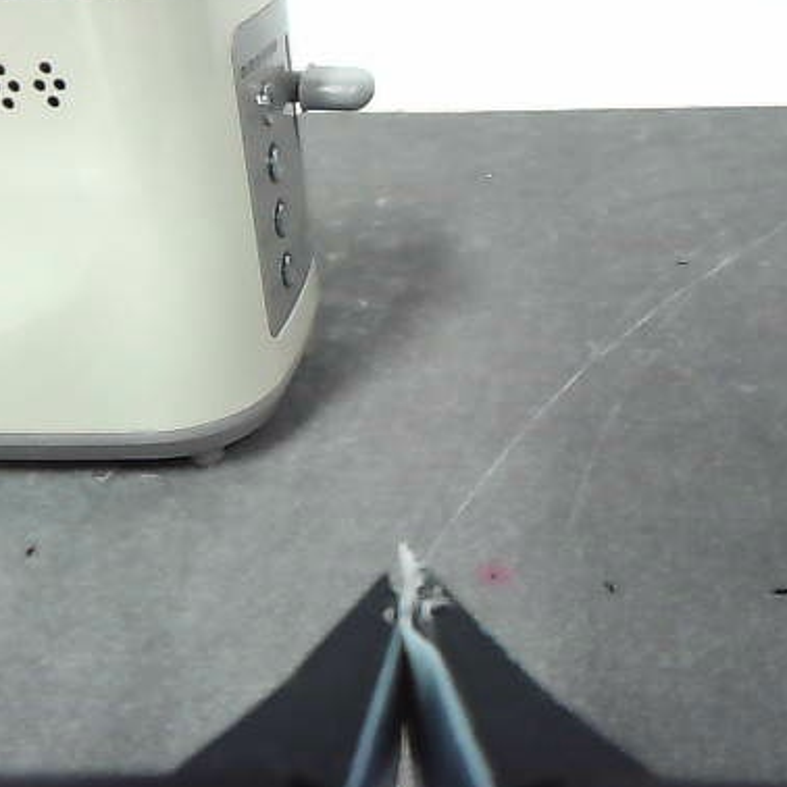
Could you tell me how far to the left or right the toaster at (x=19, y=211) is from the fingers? left: 0.119m
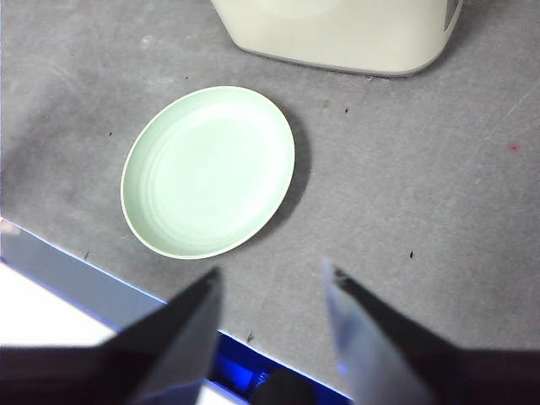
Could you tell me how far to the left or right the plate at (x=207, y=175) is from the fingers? left: 0.075m
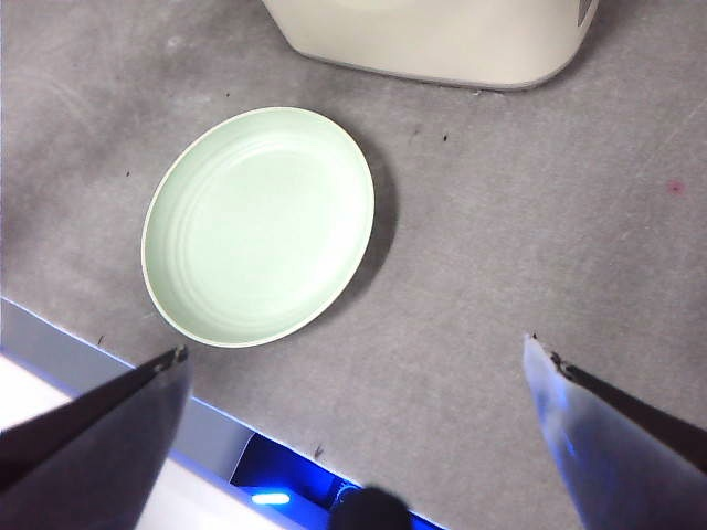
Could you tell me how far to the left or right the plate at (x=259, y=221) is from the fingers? left: 0.082m
